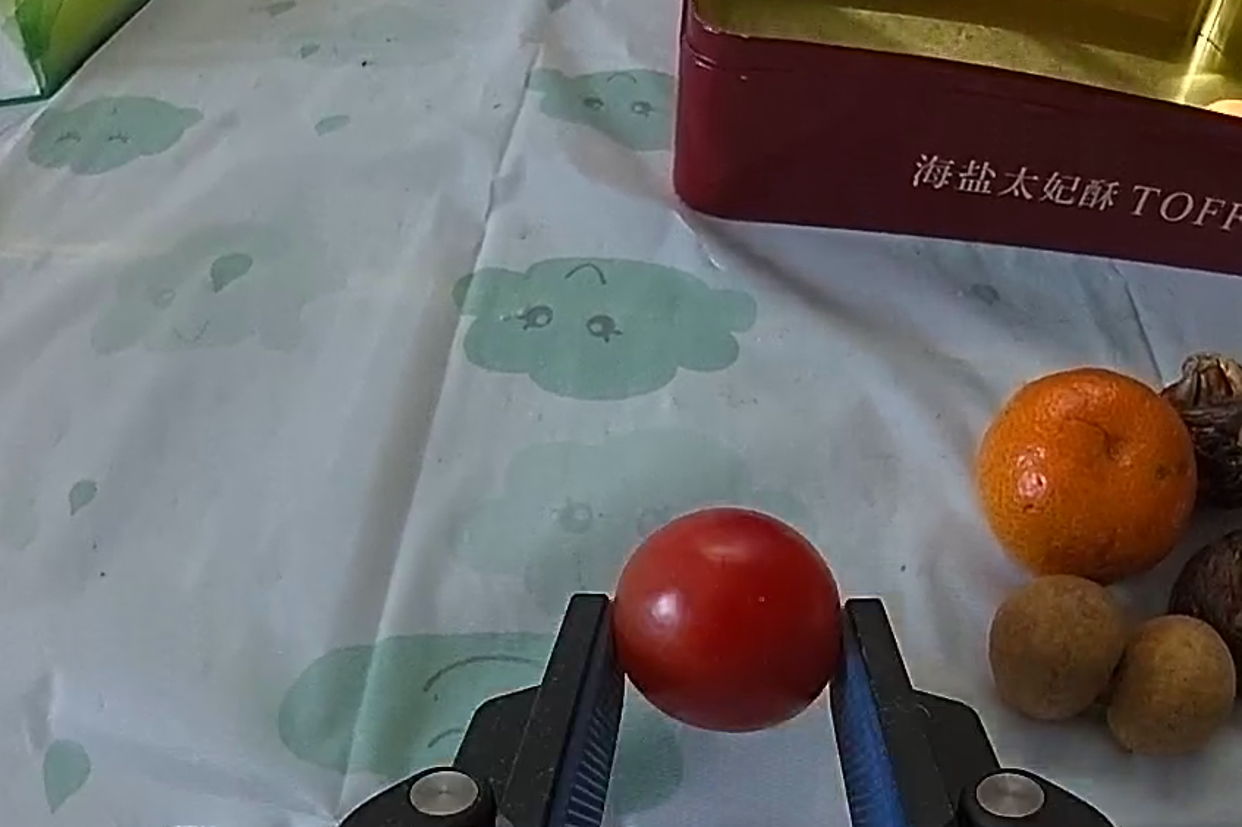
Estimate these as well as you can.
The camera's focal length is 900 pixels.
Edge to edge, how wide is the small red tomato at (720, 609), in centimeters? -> about 2.8 cm
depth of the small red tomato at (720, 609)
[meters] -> about 0.104 m
